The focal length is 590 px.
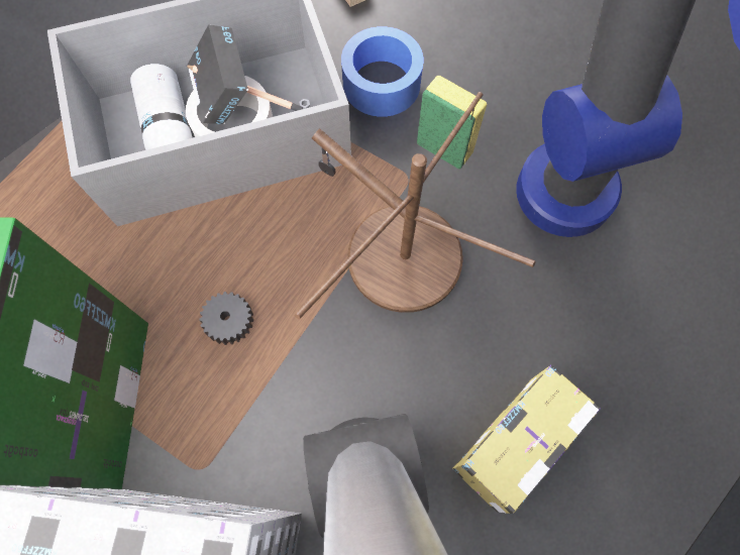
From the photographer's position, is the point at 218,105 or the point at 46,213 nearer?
the point at 218,105

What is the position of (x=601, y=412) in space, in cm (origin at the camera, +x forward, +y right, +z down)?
(65.0, 25.5, 14.9)

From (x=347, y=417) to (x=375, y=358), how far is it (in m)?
0.072

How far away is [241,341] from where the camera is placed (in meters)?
0.678

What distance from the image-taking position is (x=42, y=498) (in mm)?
357

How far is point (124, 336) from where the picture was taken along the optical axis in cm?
61.9

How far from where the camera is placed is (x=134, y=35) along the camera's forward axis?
0.716 m

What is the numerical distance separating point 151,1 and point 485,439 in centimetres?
205.3

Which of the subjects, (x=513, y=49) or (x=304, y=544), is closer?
(x=304, y=544)

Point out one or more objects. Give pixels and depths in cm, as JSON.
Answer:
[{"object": "sponge", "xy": [444, 117], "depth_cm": 61.8}, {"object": "box", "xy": [217, 75], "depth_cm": 66.6}]

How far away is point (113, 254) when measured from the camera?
0.715 meters

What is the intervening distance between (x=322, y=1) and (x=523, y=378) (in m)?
0.595

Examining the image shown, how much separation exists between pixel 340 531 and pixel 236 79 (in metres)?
0.522

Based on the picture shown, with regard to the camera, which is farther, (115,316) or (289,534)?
(115,316)

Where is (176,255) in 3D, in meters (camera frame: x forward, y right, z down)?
(0.715, -0.233, -0.026)

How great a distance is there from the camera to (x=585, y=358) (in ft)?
2.202

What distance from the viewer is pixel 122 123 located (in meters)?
0.777

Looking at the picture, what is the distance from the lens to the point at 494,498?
564 millimetres
